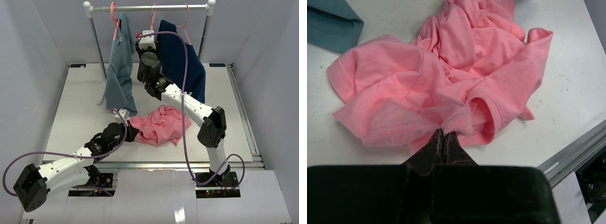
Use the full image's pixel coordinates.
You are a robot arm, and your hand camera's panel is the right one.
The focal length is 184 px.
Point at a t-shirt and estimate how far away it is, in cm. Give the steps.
Location: (461, 79)
Edge pixels: (334, 90), (546, 61)
Size in the image = √((546 − 334)² + (90 − 61)²) = 214 px
True size ≈ 30.4 cm
Distance from the camera = focal length × true size / size in the image = 184 × 30.4 / 214 = 26.1 cm
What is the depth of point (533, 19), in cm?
40.2
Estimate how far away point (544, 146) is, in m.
0.345
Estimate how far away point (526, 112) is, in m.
0.311
